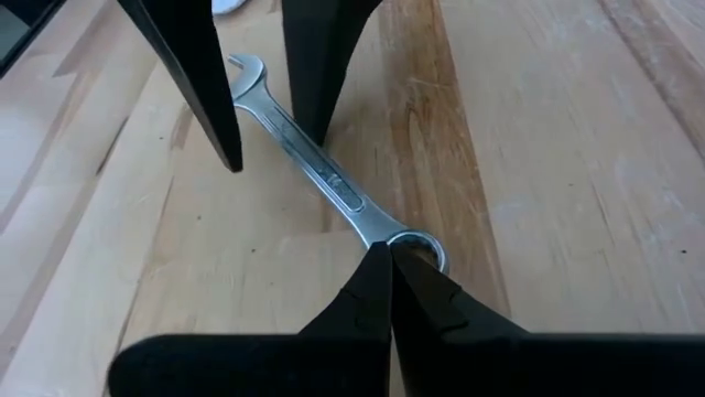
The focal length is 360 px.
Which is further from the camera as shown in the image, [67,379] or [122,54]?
[122,54]

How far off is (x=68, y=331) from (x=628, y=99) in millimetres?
178

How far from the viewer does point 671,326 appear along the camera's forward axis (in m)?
0.076

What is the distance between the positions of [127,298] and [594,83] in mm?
155

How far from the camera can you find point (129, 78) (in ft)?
0.520

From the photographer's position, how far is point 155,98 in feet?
0.489

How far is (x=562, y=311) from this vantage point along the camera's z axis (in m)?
0.083

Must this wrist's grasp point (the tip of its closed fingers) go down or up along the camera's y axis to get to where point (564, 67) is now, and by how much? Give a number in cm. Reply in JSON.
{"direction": "up", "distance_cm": 6.1}

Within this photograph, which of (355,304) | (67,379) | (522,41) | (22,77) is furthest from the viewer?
(22,77)

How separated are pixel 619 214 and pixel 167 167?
0.141 m

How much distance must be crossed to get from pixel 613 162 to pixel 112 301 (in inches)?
5.86

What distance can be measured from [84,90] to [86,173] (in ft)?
0.165

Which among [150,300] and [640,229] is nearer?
[640,229]

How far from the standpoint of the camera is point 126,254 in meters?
0.117

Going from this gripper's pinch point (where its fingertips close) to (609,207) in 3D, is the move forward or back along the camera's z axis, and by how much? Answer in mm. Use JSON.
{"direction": "back", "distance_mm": 19}

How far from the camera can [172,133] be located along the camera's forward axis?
13.8 cm

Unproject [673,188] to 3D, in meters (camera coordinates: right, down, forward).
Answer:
(0.078, -0.004, 0.089)

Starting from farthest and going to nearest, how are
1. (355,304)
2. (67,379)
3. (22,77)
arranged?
(22,77) → (67,379) → (355,304)

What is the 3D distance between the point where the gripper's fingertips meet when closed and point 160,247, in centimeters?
7.4

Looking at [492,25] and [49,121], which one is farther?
[49,121]

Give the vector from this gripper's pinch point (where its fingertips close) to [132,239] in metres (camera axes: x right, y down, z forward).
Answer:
(-0.084, -0.006, 0.009)

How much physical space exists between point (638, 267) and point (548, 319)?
0.078 ft

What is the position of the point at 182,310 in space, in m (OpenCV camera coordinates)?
(-0.050, 0.031, 0.104)

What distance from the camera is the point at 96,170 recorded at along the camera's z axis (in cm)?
13.6

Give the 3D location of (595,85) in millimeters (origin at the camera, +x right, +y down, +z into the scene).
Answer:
(71, -35, 107)

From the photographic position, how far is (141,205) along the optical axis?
0.124m

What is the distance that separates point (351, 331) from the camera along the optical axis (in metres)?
0.059
